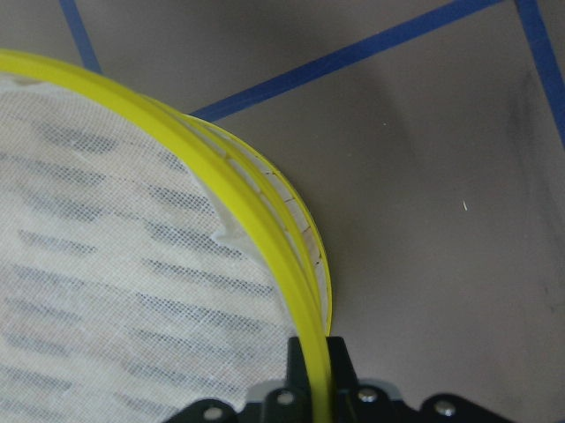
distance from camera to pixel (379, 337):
239 millimeters
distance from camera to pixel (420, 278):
233 millimeters
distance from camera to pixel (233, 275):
155 millimeters
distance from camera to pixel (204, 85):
244 millimeters
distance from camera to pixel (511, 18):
214 millimeters
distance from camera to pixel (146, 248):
160 millimeters
